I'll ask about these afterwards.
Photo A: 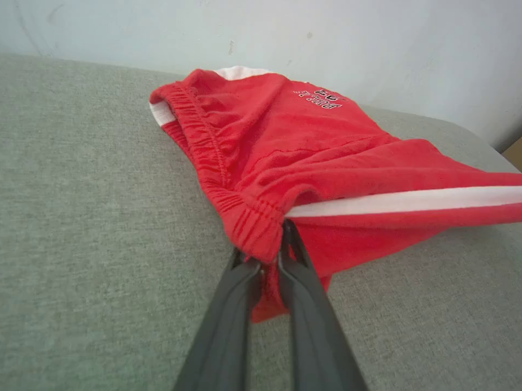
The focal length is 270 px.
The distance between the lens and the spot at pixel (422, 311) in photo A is 159 mm.
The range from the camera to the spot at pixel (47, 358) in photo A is 108 mm.
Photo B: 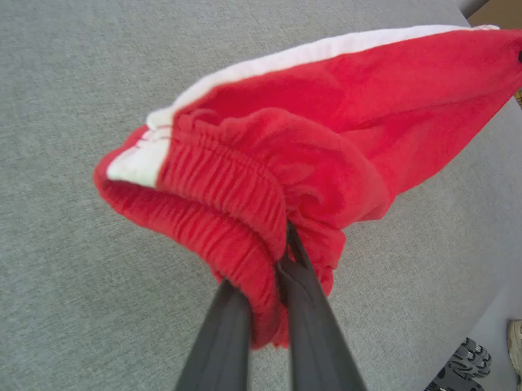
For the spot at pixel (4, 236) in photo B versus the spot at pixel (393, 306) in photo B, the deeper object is the spot at pixel (393, 306) in photo B.
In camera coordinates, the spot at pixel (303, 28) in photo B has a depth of 265 mm.
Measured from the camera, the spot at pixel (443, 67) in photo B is 171 mm away.
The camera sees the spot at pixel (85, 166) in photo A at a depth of 173 mm.
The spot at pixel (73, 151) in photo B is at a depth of 175 mm.
